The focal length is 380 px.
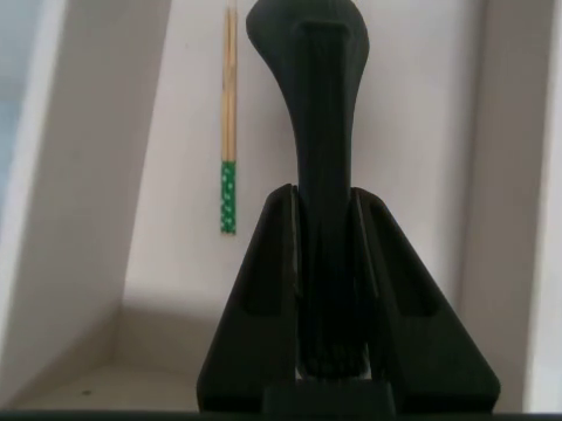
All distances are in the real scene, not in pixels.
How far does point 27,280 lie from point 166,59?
26.4 cm

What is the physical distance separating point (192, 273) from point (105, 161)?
139mm

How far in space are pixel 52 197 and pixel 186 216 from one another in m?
0.134

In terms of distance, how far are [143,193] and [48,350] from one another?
0.567 ft

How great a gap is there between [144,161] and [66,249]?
132mm

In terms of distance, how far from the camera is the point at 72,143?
1.046ft

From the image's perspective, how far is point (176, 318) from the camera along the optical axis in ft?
1.332

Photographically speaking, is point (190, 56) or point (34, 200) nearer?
point (34, 200)

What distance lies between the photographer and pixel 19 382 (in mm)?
295

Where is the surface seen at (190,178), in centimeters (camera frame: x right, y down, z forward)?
(-9.7, -3.5, 41.5)

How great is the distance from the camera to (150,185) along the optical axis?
42.2 centimetres

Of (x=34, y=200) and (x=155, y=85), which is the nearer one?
(x=34, y=200)

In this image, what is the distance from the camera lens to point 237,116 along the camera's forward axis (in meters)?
0.412

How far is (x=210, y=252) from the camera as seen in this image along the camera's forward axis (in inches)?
15.97

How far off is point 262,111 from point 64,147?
0.618 ft

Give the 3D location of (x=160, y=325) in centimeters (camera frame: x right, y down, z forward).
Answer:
(-12.5, 12.1, 40.8)

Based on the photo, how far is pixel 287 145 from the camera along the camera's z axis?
0.399 metres

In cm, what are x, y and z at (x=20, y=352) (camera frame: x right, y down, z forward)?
(-19.5, 10.7, 29.3)

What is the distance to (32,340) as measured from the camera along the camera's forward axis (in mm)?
303

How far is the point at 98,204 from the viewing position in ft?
1.183

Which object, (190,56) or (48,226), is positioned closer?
(48,226)
